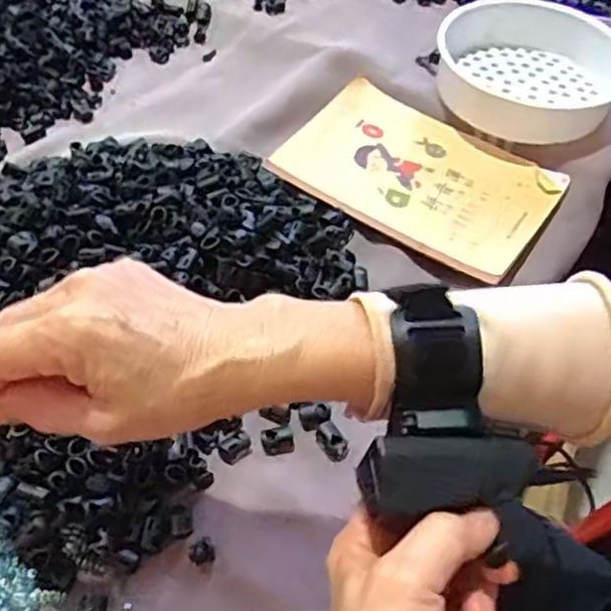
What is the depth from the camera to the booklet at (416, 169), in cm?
54.4
